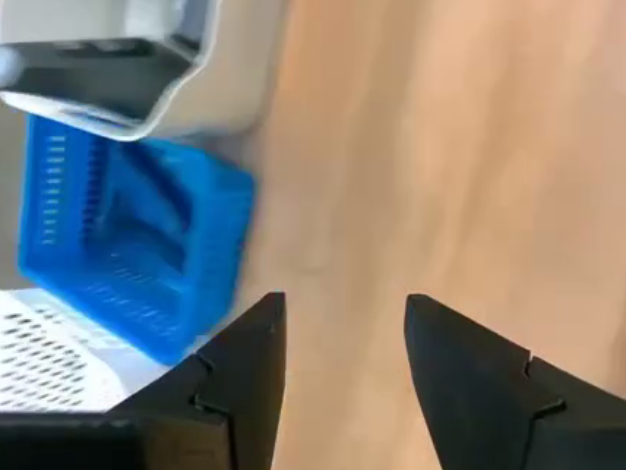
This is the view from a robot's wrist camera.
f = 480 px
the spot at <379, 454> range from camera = 25 cm.
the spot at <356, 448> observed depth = 26 cm.
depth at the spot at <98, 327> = 26 cm.
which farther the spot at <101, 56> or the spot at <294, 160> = The spot at <294, 160>.
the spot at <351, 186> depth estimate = 25 cm.
